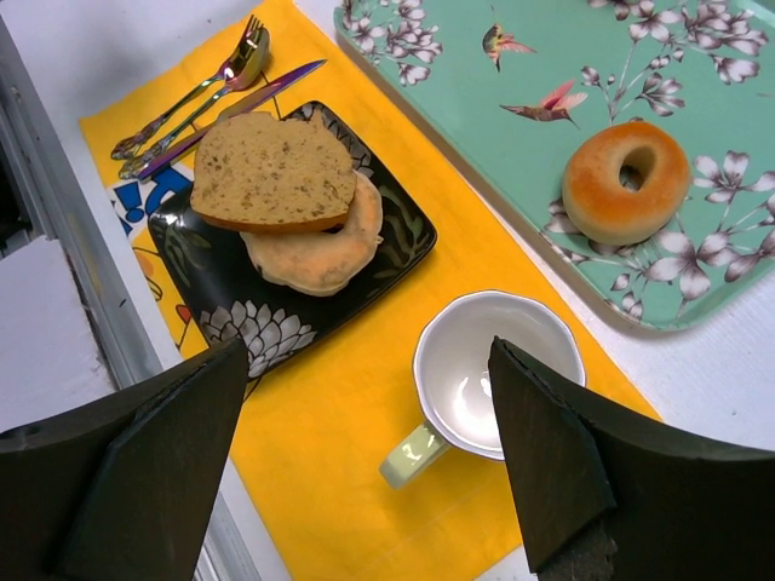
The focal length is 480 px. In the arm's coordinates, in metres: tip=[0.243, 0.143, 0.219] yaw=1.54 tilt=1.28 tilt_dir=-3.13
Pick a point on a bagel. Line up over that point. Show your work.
Bagel: pixel (612, 214)
Where the gripper would land: (421, 429)
Offset right in the image ~ 0.139 m
Offset up in the image ~ 0.139 m
Image right, in the arm's axes = (cos(yaw), sin(yaw)) = (cos(1.54), sin(1.54)) = (0.031, 1.000)
Image up, in the arm's axes = (-sin(yaw), cos(yaw)) = (-1.000, 0.031)
Move = offset right * image right + offset up * image up = 0.139 * (0.031, 1.000) + 0.139 * (-1.000, 0.031) = (-0.135, 0.143) m
New position = tip + move = (0.243, 0.143) + (-0.135, 0.143) = (0.108, 0.286) m
Distance to move = sqrt((-0.135)**2 + 0.143**2) = 0.197 m
Lined up before the move (within 0.02 m)? 0.197 >= 0.02, so no
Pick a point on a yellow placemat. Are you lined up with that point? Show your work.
Yellow placemat: pixel (323, 418)
Where the gripper would land: (421, 429)
Offset right in the image ~ -0.072 m
Offset up in the image ~ 0.009 m
Image right, in the arm's axes = (cos(yaw), sin(yaw)) = (cos(1.54), sin(1.54)) = (0.031, 1.000)
Image up, in the arm's axes = (-sin(yaw), cos(yaw)) = (-1.000, 0.031)
Move = offset right * image right + offset up * image up = -0.072 * (0.031, 1.000) + 0.009 * (-1.000, 0.031) = (-0.011, -0.072) m
New position = tip + move = (0.243, 0.143) + (-0.011, -0.072) = (0.232, 0.071) m
Distance to move = sqrt((-0.011)**2 + (-0.072)**2) = 0.073 m
Lined up (within 0.02 m)? 0.073 >= 0.02, so no
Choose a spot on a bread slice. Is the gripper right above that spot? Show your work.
Bread slice: pixel (270, 176)
Where the gripper would land: (421, 429)
Offset right in the image ~ -0.097 m
Offset up in the image ~ 0.164 m
Image right, in the arm's axes = (cos(yaw), sin(yaw)) = (cos(1.54), sin(1.54)) = (0.031, 1.000)
Image up, in the arm's axes = (-sin(yaw), cos(yaw)) = (-1.000, 0.031)
Move = offset right * image right + offset up * image up = -0.097 * (0.031, 1.000) + 0.164 * (-1.000, 0.031) = (-0.167, -0.092) m
New position = tip + move = (0.243, 0.143) + (-0.167, -0.092) = (0.076, 0.051) m
Distance to move = sqrt((-0.167)**2 + (-0.092)**2) = 0.191 m
Lined up (within 0.02 m)? 0.191 >= 0.02, so no
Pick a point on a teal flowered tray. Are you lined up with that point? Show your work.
Teal flowered tray: pixel (682, 65)
Where the gripper would land: (421, 429)
Offset right in the image ~ 0.230 m
Offset up in the image ~ 0.296 m
Image right, in the arm's axes = (cos(yaw), sin(yaw)) = (cos(1.54), sin(1.54)) = (0.031, 1.000)
Image up, in the arm's axes = (-sin(yaw), cos(yaw)) = (-1.000, 0.031)
Move = offset right * image right + offset up * image up = 0.230 * (0.031, 1.000) + 0.296 * (-1.000, 0.031) = (-0.289, 0.239) m
New position = tip + move = (0.243, 0.143) + (-0.289, 0.239) = (-0.046, 0.382) m
Distance to move = sqrt((-0.289)**2 + 0.239**2) = 0.375 m
Lined up (within 0.02 m)? 0.375 >= 0.02, so no
